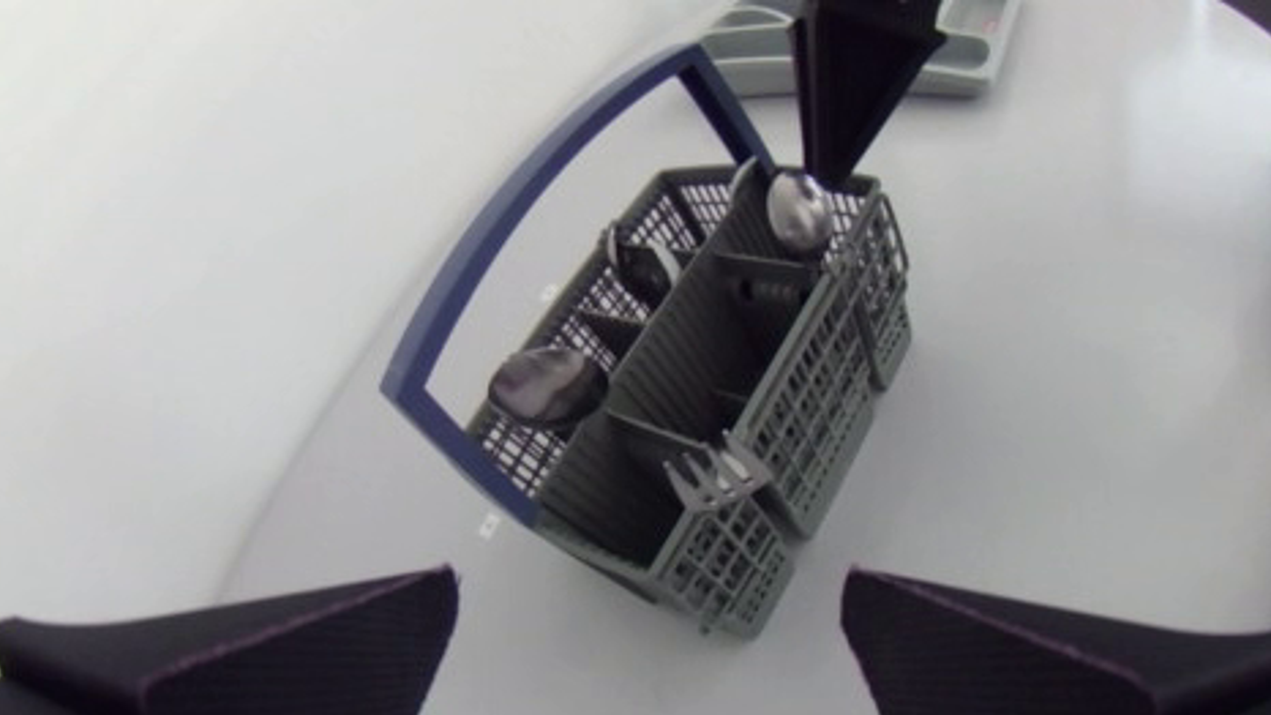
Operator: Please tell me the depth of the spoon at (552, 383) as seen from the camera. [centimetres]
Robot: Depth: 23.3cm.
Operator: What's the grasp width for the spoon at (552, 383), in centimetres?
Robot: Around 3.2cm, I'd say.
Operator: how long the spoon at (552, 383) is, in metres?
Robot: About 0.047m.
